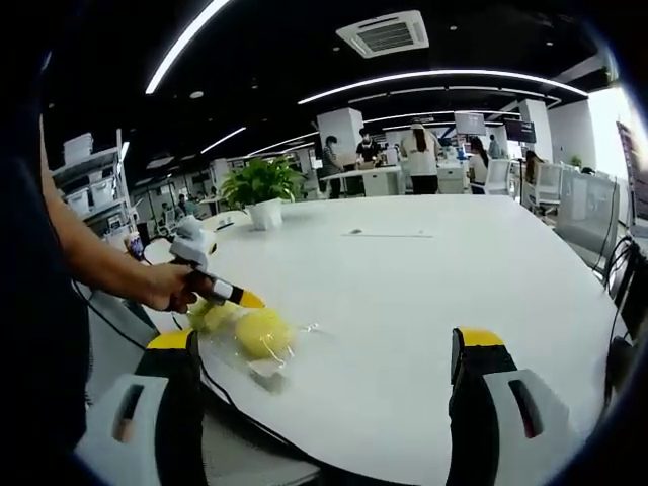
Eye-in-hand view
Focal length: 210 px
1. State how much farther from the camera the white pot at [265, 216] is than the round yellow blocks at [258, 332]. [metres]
0.647 m farther.
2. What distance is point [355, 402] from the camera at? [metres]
Maybe 0.180 m.
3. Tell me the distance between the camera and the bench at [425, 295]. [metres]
That's 0.329 m.
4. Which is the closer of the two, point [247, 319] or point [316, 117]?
Point [247, 319], it seems.
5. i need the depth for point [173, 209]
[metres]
4.957 m, roughly.
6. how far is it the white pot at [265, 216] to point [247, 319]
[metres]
Around 0.672 m, point to point.
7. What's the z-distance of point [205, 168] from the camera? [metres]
The camera is 5.586 m from point [205, 168].
